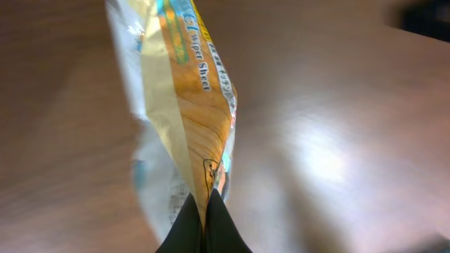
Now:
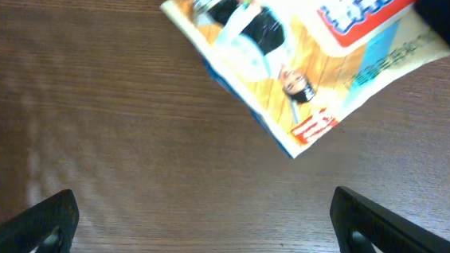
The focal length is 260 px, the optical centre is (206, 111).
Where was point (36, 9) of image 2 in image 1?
out of view
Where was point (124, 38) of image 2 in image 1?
out of view
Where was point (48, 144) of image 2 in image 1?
out of view
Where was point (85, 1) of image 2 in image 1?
out of view
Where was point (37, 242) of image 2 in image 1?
on the gripper
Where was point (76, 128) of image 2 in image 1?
out of view
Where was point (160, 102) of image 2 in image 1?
out of view
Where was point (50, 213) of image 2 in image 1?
on the gripper
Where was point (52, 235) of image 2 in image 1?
on the gripper
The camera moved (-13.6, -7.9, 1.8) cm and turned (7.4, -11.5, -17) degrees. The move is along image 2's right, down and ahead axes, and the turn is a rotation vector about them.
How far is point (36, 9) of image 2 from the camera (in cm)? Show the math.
Match in image 1: out of view, so can't triangulate
Depth ≈ 26.2 cm
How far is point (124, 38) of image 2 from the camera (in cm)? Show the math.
Match in image 1: out of view, so can't triangulate
Depth ≈ 26.3 cm
